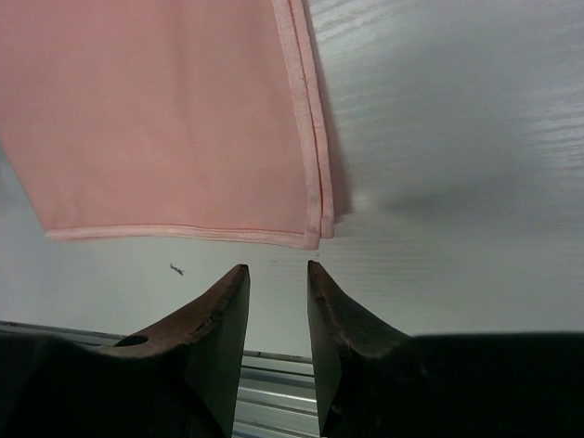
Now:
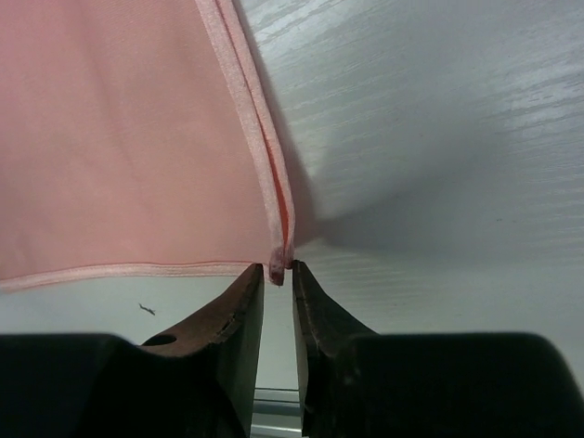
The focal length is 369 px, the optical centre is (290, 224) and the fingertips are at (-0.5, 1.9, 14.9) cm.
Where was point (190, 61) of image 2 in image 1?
[259, 53]
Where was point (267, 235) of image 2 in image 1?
[305, 209]
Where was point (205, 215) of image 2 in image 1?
[250, 187]
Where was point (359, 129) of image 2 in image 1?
[392, 122]
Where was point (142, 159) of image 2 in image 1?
[202, 133]
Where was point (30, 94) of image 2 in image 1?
[111, 67]
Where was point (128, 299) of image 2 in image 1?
[161, 258]
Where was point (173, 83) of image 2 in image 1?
[240, 71]
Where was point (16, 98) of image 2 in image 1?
[98, 70]
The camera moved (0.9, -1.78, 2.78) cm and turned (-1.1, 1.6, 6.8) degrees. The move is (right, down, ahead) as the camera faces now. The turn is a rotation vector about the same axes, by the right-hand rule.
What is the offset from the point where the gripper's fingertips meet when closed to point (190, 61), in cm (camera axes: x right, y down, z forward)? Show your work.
Same point in image 1: (259, 53)
Lens distortion: small
Without the rotation = (259, 53) rotated by (1.1, -1.6, -6.8) degrees = (228, 49)
Parallax in x = 228 - 190 = 38 px
Pixels from centre = 228 - 290 = -62 px
Depth = (focal length * move right - pixels from centre * move ahead) / parallax = (369 * 0.9 - (-62) * 2.78) / 38 = (332.1 - (-172.36)) / 38 = 504.46 / 38 = 13.3 cm
Right of the camera = (x - centre x) * depth / focal length = (190 - 290) * 13.3 / 369 = -3.6 cm
Down from the camera = (y - centre y) * depth / focal length = (61 - 224) * 13.3 / 369 = -5.9 cm
Offset = (right, down, depth) - fingertips = (-3.6, -5.9, 13.3) - (-0.5, 1.9, 14.9) = (-3.1, -7.8, -1.6) cm
Between the fingers? no
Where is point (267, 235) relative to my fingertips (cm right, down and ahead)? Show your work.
Same point in image 1: (305, 209)
Lens distortion: small
Without the rotation = (305, 209) rotated by (1.1, -1.6, -6.8) degrees = (292, 201)
Parallax in y = 201 - 235 = -34 px
Pixels from centre = 201 - 224 = -23 px
Depth = (focal length * move down - pixels from centre * move ahead) / parallax = (369 * (-1.78) - (-23) * 2.78) / (-34) = (-656.82 - (-63.94)) / (-34) = -592.88 / (-34) = 17.4 cm
Right of the camera = (x - centre x) * depth / focal length = (267 - 290) * 17.4 / 369 = -1.1 cm
Down from the camera = (y - centre y) * depth / focal length = (235 - 224) * 17.4 / 369 = 0.5 cm
Offset = (right, down, depth) - fingertips = (-1.1, 0.5, 17.4) - (-0.5, 1.9, 14.9) = (-0.6, -1.4, 2.5) cm
Between the fingers? no
